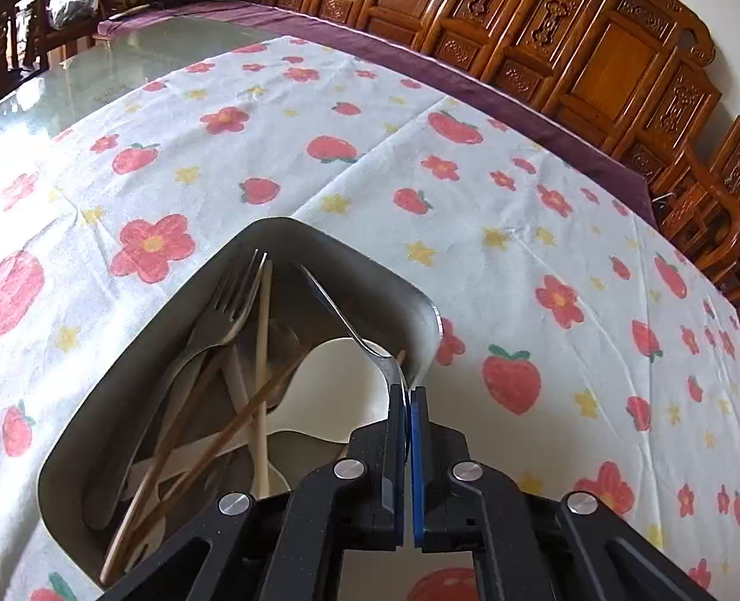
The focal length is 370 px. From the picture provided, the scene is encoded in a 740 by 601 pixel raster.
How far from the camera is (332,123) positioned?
1.225ft

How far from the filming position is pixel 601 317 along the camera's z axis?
11.91 inches

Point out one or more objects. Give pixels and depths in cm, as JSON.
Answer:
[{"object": "tray", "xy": [113, 400], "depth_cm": 13.5}, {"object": "silver fork", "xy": [231, 299], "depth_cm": 19.4}]

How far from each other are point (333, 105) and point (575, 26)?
3.127ft

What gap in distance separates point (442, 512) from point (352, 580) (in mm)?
131

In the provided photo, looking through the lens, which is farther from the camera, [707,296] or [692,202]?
[692,202]

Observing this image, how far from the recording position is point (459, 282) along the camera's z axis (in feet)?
0.922

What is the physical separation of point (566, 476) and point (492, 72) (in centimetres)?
115.6

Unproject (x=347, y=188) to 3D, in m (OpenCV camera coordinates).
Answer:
(-0.021, -0.098, 0.313)

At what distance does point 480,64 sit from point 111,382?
1.225 meters

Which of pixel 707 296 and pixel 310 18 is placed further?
pixel 310 18

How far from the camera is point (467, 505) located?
0.068m

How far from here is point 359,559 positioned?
6.16 inches

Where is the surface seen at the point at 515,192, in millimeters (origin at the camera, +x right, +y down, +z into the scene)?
(165, -126, 385)

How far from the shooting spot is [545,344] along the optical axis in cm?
26.6

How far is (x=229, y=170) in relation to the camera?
295 millimetres

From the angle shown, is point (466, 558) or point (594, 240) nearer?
point (466, 558)

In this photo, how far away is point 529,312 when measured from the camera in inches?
11.08
